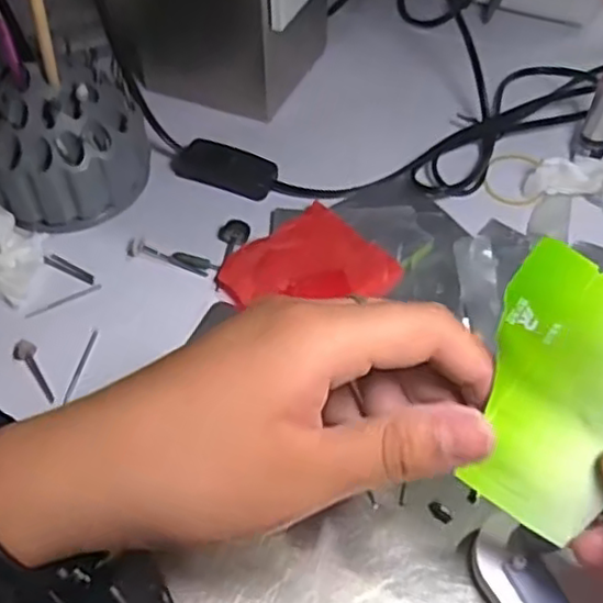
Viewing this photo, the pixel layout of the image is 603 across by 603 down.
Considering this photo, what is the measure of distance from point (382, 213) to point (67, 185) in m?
0.18

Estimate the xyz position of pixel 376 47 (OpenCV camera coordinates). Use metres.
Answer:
(0.055, -0.186, 0.539)

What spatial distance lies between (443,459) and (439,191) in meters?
0.24

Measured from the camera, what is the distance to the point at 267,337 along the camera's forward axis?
23.5 centimetres

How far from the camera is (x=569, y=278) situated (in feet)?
0.77

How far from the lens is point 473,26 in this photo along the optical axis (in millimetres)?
562

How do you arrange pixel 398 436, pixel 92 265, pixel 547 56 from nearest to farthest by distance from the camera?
pixel 398 436 < pixel 92 265 < pixel 547 56

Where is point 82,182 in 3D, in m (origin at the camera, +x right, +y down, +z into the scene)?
(-0.123, -0.067, 0.406)

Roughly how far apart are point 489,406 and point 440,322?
3.6 centimetres

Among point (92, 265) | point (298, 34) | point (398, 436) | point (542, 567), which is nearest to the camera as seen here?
point (398, 436)

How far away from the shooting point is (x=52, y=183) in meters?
0.40

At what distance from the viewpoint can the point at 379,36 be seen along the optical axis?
0.55 m

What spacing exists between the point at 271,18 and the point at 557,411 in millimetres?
295

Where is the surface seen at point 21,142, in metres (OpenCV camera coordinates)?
(-0.153, -0.087, 0.392)

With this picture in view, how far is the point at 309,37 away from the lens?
0.50m

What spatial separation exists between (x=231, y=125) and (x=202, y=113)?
0.072 feet

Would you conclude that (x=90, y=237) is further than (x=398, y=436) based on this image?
Yes

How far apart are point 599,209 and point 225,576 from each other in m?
0.30

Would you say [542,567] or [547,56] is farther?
[547,56]

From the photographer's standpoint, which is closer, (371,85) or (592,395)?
(592,395)

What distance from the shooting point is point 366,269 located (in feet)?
1.30

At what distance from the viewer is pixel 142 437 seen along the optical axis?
21.8 cm

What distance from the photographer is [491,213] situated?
0.44 metres
